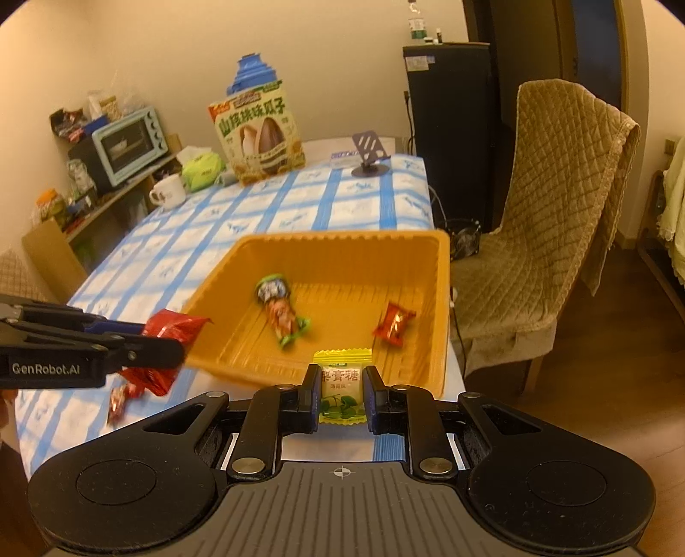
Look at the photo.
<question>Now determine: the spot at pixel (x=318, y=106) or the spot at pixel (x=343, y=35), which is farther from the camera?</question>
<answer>The spot at pixel (x=318, y=106)</answer>
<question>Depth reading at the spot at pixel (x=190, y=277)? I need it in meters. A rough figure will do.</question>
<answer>Approximately 0.50 meters</answer>
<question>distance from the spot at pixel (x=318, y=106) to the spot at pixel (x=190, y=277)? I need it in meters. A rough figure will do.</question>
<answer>Approximately 1.12 meters</answer>
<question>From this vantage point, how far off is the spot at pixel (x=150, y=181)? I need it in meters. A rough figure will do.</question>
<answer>Approximately 1.29 meters</answer>
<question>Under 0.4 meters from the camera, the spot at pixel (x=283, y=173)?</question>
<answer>No</answer>
